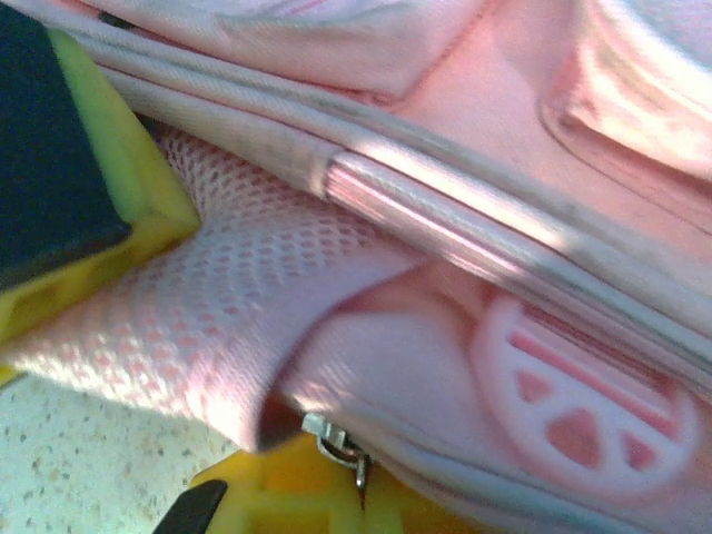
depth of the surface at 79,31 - 11 cm
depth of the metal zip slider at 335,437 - 7 cm
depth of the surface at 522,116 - 11 cm
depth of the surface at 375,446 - 7 cm
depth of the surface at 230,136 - 9 cm
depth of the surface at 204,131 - 9 cm
